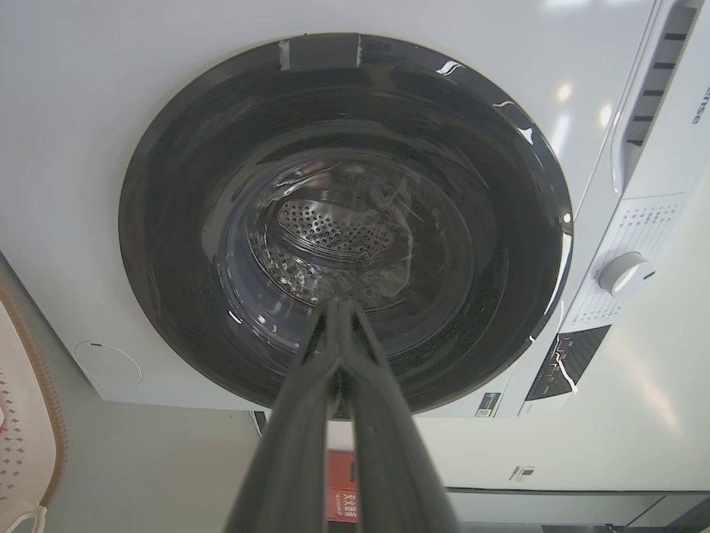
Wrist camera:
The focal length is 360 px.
The point at x=173, y=295 sits 43.5 centimetres from the camera.
The Euclidean distance from the point at x=88, y=90 to the point at x=676, y=423 measures 152.2 centimetres.
Seen from the camera, the point at x=576, y=493 lies further off than the point at x=645, y=195 by about 126.9 centimetres.
From the lens, the point at x=88, y=90 is about 32.9 centimetres away.
The distance between the camera and the point at x=645, y=169 comes out to 37.2 centimetres.
Depth comparison of the point at x=614, y=243 and the point at x=676, y=423: the farther is the point at x=676, y=423.
The distance separating the point at x=614, y=243 and the point at x=576, y=493 is roughly 180.7 centimetres.
